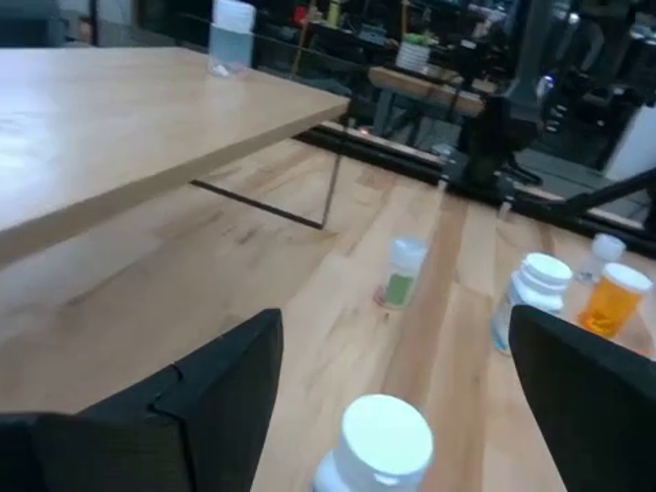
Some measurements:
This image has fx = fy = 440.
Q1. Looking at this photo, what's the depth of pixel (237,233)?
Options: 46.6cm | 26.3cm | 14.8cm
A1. 46.6cm

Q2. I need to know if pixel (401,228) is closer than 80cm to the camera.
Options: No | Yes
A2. Yes

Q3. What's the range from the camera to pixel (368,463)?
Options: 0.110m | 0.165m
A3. 0.165m

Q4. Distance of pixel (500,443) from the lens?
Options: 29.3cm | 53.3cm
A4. 29.3cm

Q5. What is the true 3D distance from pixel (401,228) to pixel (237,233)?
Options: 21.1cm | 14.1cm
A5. 21.1cm

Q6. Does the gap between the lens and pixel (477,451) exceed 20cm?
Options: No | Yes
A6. Yes

